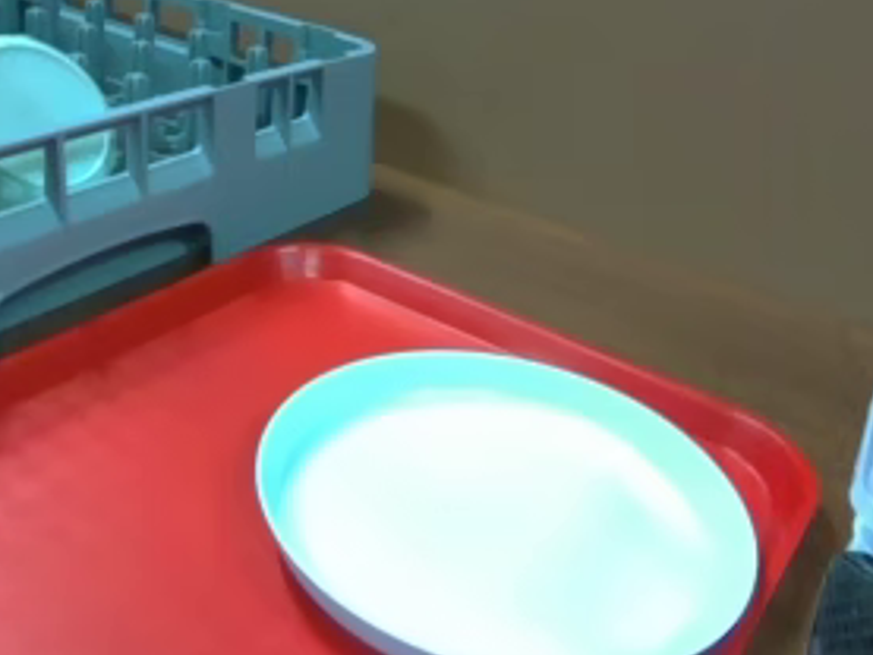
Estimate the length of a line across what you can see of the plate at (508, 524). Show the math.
Physical span ≈ 17.9 cm
Edge pixels: (260, 444), (744, 605)
Span in pixels = √((744 − 260)² + (605 − 444)²) = 510 px
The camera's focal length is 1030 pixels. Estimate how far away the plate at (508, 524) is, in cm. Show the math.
Depth = focal length × physical span / span in pixels = 1030 × 17.9 / 510 = 36.2 cm
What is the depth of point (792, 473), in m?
0.420
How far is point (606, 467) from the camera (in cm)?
42.3
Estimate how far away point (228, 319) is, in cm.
51.5
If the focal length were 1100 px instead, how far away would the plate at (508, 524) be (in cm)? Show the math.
Depth = focal length × physical span / span in pixels = 1100 × 17.9 / 510 = 38.6 cm
